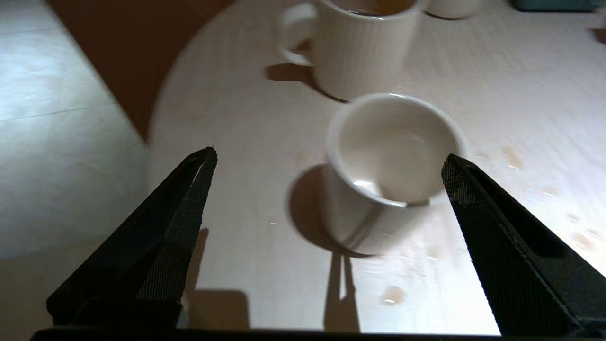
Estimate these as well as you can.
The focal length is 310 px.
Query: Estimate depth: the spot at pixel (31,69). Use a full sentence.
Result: Measured from the camera, the spot at pixel (31,69) is 138.9 centimeters away.
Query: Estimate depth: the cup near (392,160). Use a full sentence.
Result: Measured from the camera, the cup near (392,160) is 25.9 centimeters away.
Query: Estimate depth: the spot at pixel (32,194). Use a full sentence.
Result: Measured from the camera, the spot at pixel (32,194) is 108.4 centimeters away.
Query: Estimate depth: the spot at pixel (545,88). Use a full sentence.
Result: Measured from the camera, the spot at pixel (545,88) is 37.5 centimeters away.
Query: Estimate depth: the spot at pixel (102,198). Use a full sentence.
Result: Measured from the camera, the spot at pixel (102,198) is 109.0 centimeters away.
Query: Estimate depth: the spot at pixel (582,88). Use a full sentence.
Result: Measured from the camera, the spot at pixel (582,88) is 37.7 centimeters away.
